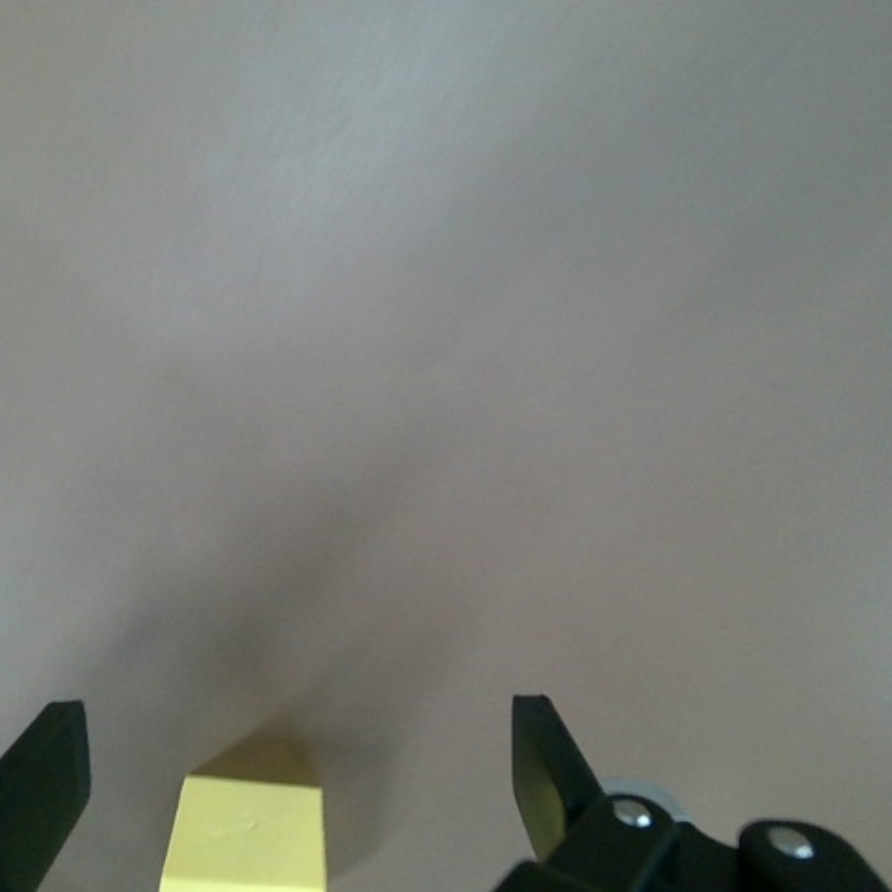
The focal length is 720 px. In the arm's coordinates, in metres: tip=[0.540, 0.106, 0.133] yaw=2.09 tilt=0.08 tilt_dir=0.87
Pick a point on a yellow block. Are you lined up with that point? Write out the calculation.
Yellow block: pixel (246, 835)
Going straight down, the gripper lands at: (310, 527)
Error right in the picture ≈ -0.029 m
Error up in the picture ≈ -0.125 m
Picture right, in the arm's axes = (cos(yaw), sin(yaw)) = (cos(2.09), sin(2.09)) = (-0.496, 0.868)
Picture up, in the arm's axes = (-sin(yaw), cos(yaw)) = (-0.868, -0.496)
Move = error right × picture right + error up × picture up = -0.029 × (-0.496, 0.868) + (-0.125) × (-0.868, -0.496) = (0.123, 0.037) m
New position = tip + move = (0.540, 0.106) + (0.123, 0.037) = (0.663, 0.143) m
Length of the move = √(0.123² + 0.037²) = 0.128 m
Lined up (within 0.02 m)? 0.128 ≥ 0.02, so no
